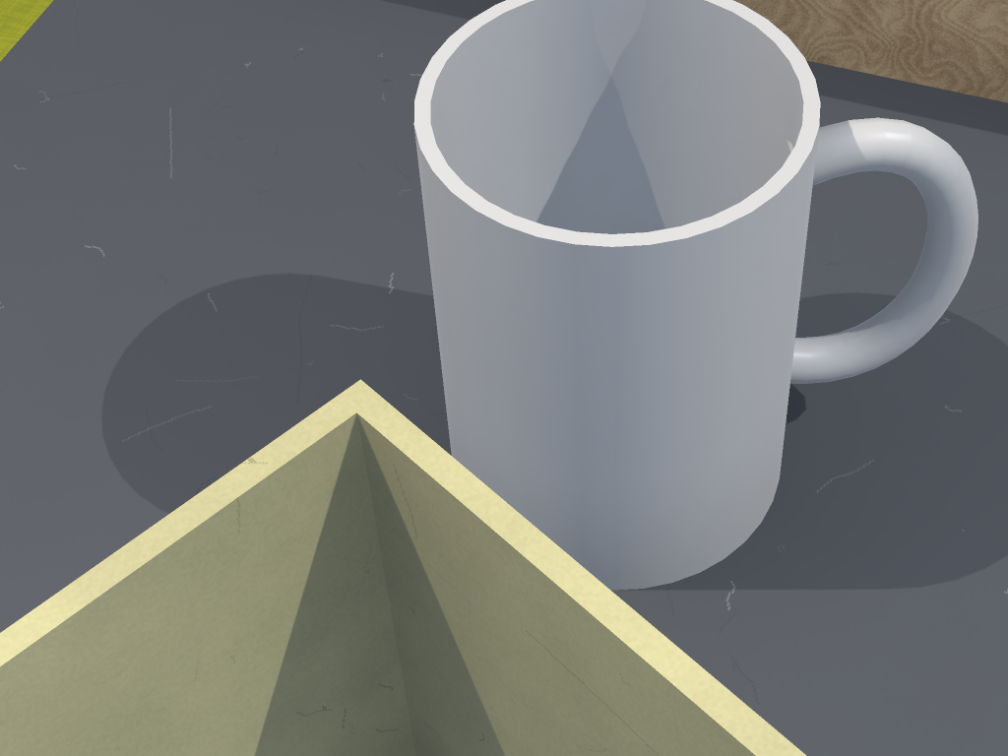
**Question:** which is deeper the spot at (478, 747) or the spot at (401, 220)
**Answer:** Between the spot at (478, 747) and the spot at (401, 220), the object deeper in the scene is the spot at (401, 220).

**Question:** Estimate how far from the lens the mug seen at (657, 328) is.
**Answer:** The scene depth at the mug seen at (657, 328) is 12.6 in.

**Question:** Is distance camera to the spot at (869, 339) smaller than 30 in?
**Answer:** Yep

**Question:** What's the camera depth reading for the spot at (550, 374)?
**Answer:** The image puts the spot at (550, 374) at a depth of 13.1 in.

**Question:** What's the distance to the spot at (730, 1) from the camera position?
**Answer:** The scene depth at the spot at (730, 1) is 13.5 in.

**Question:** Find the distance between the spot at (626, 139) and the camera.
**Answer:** The spot at (626, 139) is at a depth of 14.9 in.

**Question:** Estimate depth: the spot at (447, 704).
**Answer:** Seen from the camera, the spot at (447, 704) lies at a depth of 12.0 in.

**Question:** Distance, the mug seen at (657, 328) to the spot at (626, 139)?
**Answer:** The 3D distance between the mug seen at (657, 328) and the spot at (626, 139) comes to 2.8 in.

